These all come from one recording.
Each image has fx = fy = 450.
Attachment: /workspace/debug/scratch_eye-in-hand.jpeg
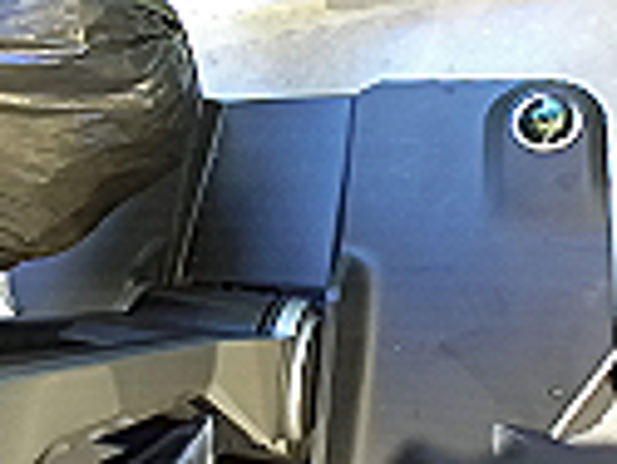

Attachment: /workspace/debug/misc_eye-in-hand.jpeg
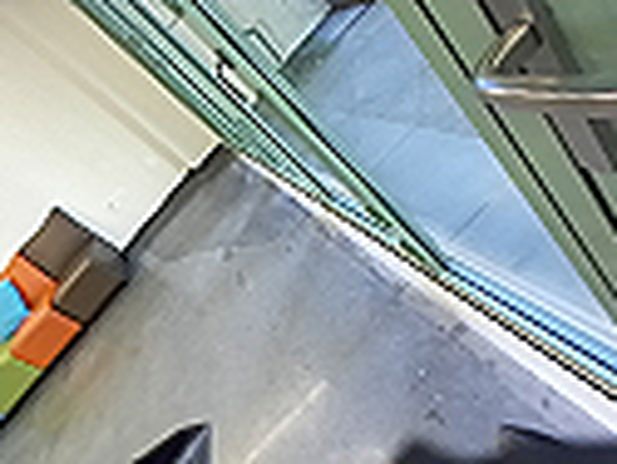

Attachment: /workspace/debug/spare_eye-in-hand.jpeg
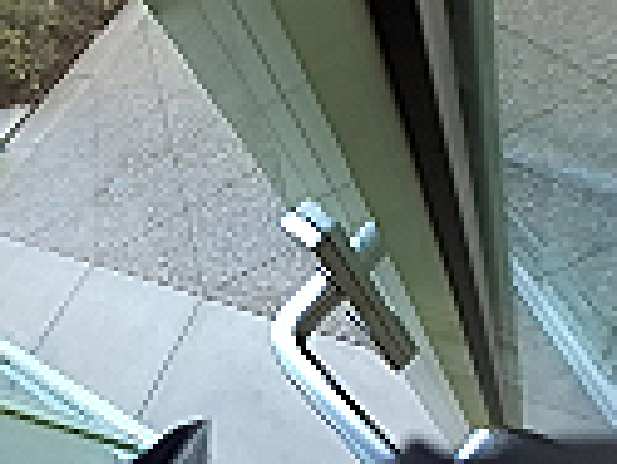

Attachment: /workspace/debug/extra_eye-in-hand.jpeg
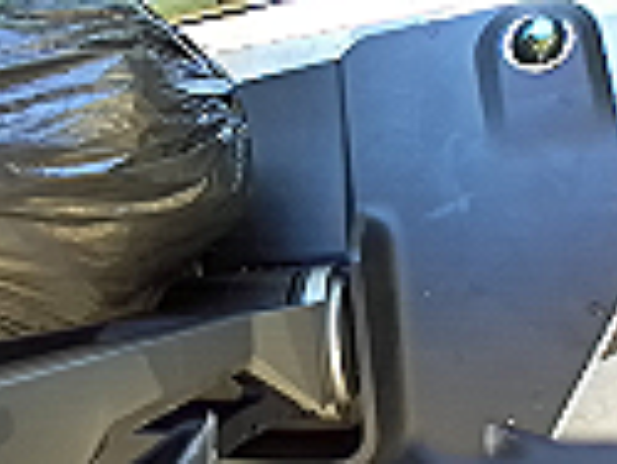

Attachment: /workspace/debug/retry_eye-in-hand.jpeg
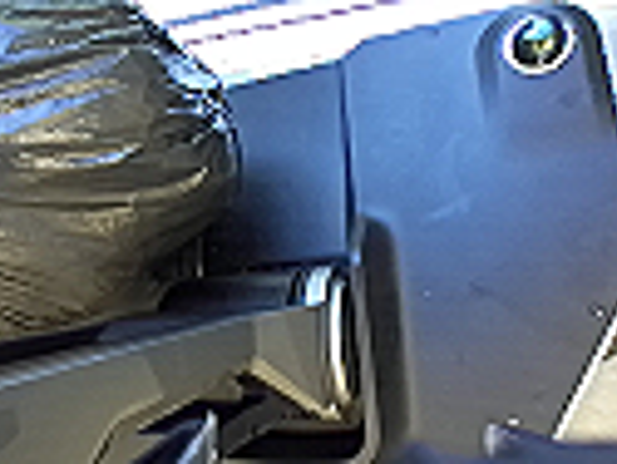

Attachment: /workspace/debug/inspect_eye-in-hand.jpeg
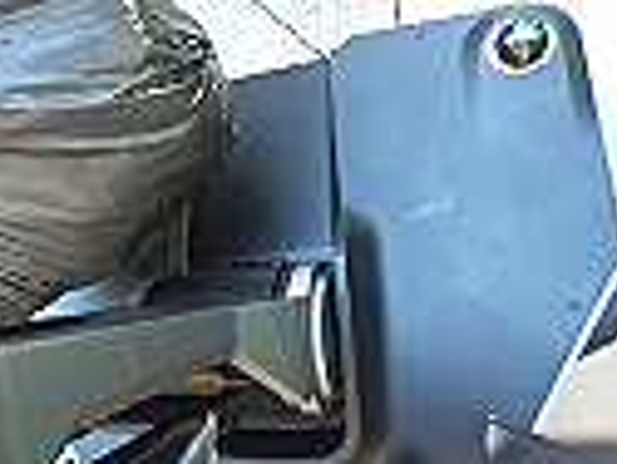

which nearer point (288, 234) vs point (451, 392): point (451, 392)
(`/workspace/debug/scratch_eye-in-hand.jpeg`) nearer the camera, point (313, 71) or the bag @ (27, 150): bag @ (27, 150)
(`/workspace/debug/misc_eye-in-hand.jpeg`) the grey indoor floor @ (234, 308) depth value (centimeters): 252.5
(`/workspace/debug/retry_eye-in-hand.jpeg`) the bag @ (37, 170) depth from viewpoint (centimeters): 26.5
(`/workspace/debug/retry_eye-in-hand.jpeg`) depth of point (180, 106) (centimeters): 30.8
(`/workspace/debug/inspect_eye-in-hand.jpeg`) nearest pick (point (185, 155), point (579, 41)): point (185, 155)
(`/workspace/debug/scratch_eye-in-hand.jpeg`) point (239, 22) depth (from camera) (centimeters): 84.2
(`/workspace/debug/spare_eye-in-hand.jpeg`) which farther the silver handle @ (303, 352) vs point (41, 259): point (41, 259)
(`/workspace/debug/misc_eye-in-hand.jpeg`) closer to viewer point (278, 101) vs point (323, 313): point (278, 101)
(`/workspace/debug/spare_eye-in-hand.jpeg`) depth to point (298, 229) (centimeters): 26.9
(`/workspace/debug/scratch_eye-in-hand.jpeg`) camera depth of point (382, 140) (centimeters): 44.7
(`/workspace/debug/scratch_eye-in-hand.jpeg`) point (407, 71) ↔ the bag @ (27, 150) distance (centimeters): 62.0
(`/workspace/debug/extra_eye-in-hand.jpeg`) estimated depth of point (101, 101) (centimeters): 26.8
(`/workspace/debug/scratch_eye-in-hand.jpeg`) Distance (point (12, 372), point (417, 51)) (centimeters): 75.1
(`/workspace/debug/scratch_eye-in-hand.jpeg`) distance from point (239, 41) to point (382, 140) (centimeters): 51.5
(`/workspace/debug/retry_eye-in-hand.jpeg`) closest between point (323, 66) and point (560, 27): point (560, 27)
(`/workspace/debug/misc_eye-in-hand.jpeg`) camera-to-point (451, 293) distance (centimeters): 153.0
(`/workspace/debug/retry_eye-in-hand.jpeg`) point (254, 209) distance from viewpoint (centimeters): 51.4
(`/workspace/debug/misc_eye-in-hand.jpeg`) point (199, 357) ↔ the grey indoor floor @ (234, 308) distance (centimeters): 33.6
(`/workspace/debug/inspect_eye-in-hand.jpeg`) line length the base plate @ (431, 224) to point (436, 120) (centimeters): 10.2
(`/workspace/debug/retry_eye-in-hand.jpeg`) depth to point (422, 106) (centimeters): 44.1
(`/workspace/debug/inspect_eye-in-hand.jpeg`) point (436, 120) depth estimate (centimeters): 43.3
